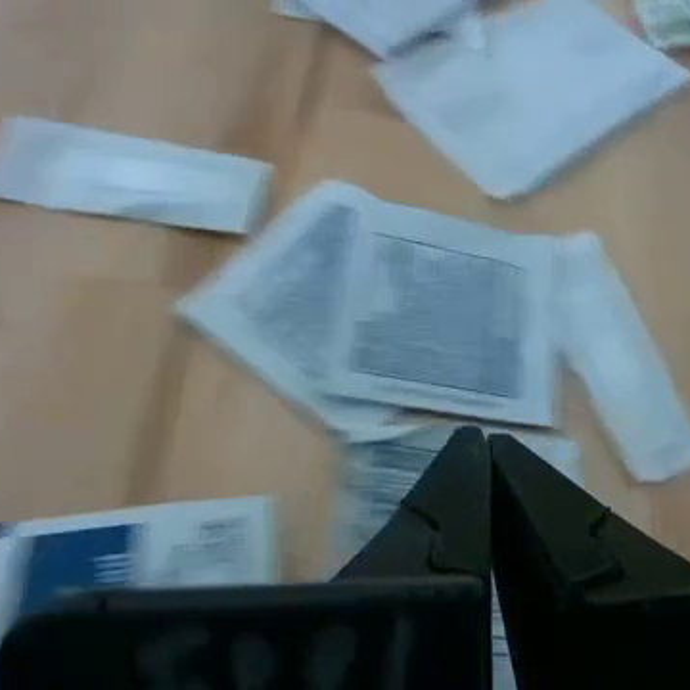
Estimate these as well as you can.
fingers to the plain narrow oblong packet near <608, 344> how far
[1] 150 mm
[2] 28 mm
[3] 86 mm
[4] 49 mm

4

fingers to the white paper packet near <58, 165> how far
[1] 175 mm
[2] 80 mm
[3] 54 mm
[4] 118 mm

4

